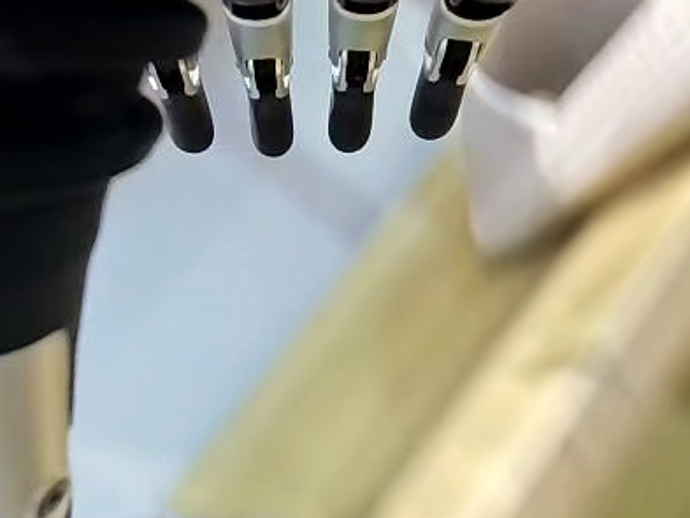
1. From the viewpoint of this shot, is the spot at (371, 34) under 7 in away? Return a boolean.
true
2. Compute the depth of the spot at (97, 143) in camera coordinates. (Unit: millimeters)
55 mm
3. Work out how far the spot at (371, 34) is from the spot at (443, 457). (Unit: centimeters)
12.4 cm
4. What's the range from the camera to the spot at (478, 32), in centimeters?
12.9 cm
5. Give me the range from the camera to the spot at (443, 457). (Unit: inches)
6.8 in
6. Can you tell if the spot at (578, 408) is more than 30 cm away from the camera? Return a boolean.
false
